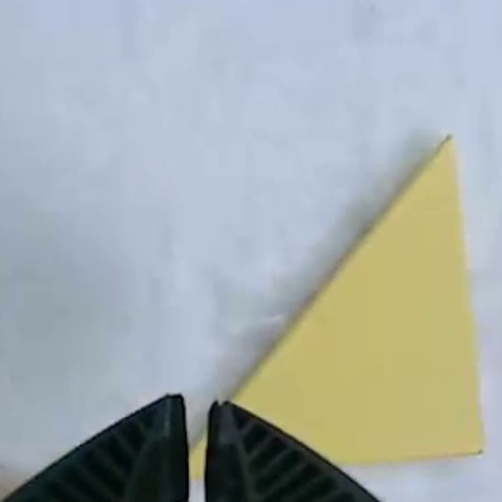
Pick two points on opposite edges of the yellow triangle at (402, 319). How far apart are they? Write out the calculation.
Real size ≈ 4.1 cm
Edge pixels: (337, 265), (478, 383)
Size in the image = sqrt((478 - 337)^2 + (383 - 265)^2) = 184 px
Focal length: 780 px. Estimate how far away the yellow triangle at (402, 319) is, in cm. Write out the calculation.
Depth = focal length * real size / size in the image = 780 * 4.1 / 184 = 17.4 cm
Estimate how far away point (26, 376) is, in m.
0.20
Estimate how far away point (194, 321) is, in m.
0.19
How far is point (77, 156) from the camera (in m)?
0.19
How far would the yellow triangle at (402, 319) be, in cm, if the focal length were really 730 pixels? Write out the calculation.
Depth = focal length * real size / size in the image = 730 * 4.1 / 184 = 16.3 cm
